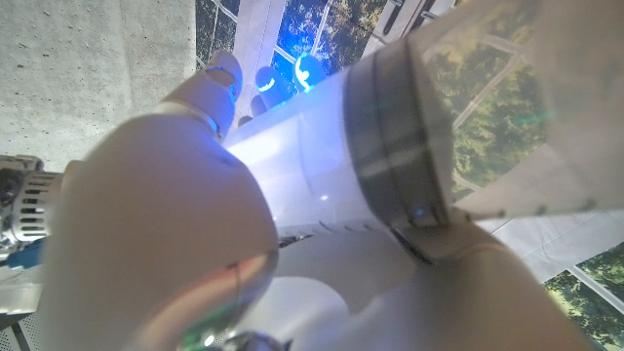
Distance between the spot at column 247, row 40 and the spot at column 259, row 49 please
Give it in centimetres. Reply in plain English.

The estimated distance from the spot at column 259, row 49 to the spot at column 247, row 40 is 5.3 cm.

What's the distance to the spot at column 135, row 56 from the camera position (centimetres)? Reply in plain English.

From the lens, the spot at column 135, row 56 is about 69.1 cm away.

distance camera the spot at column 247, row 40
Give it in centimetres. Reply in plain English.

From the lens, the spot at column 247, row 40 is about 60.8 cm away.

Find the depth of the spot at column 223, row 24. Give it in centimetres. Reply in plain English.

The distance between the lens and the spot at column 223, row 24 is 64.2 cm.

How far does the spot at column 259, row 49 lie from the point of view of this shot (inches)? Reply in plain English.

Looking through the camera, the spot at column 259, row 49 is about 23.3 in away.

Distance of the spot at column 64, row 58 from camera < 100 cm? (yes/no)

yes

